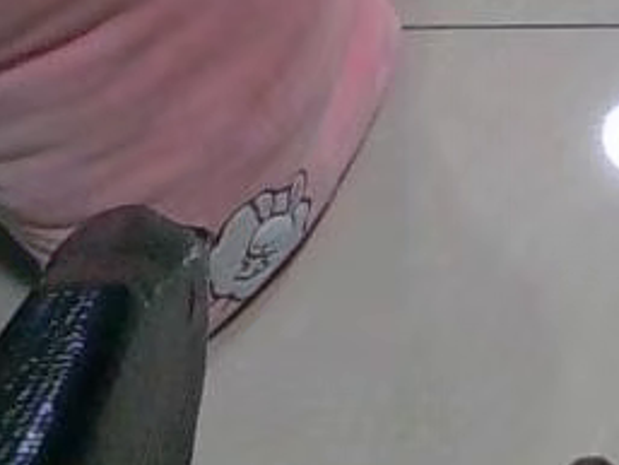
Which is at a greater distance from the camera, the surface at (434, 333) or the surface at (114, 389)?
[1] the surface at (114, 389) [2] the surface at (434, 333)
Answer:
2
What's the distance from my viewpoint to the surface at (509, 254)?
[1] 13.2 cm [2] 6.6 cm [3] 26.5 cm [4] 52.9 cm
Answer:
4
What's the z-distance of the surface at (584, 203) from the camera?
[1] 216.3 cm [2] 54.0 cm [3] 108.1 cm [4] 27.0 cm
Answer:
2
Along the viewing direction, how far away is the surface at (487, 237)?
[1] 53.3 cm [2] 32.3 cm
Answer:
1
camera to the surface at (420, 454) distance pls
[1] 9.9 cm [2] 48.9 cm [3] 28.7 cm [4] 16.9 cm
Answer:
2
